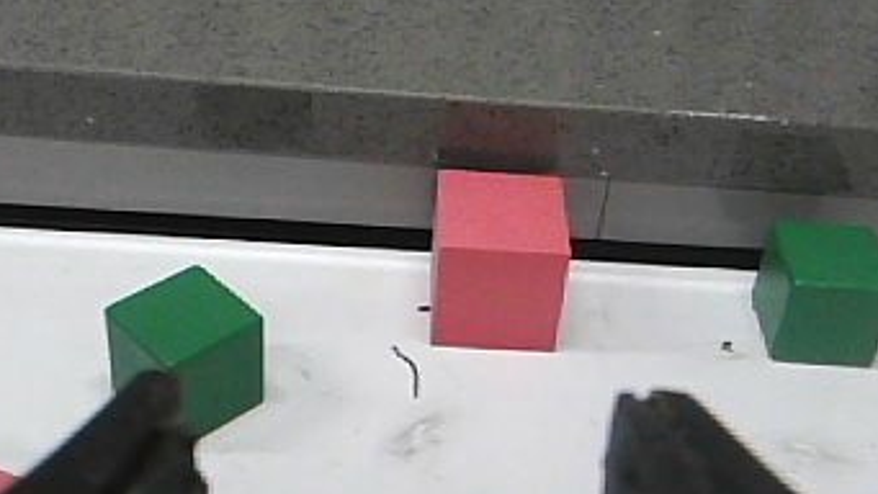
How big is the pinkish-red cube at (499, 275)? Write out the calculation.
Real span ≈ 8.2 cm
Edge pixels: (495, 348), (507, 174)
Apparent span = √((507 − 495)² + (348 − 174)²) = 174 px
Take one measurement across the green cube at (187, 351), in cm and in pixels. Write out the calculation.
Real span ≈ 6.6 cm
Edge pixels: (155, 286), (224, 424)
Apparent span = √((224 − 155)² + (424 − 286)²) = 154 px
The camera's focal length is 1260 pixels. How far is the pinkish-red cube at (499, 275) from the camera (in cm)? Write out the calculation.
Distance = focal length × real span / apparent span = 1260 × 8.2 / 174 = 59.4 cm
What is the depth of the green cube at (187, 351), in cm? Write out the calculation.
Distance = focal length × real span / apparent span = 1260 × 6.6 / 154 = 54.0 cm
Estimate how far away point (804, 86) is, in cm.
62.5
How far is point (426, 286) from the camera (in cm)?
62.8
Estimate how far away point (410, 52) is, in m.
0.626
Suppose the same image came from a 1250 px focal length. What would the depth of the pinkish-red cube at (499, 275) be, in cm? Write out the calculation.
Distance = focal length × real span / apparent span = 1250 × 8.2 / 174 = 58.9 cm
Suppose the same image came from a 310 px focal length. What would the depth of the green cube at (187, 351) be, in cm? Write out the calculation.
Distance = focal length × real span / apparent span = 310 × 6.6 / 154 = 13.3 cm
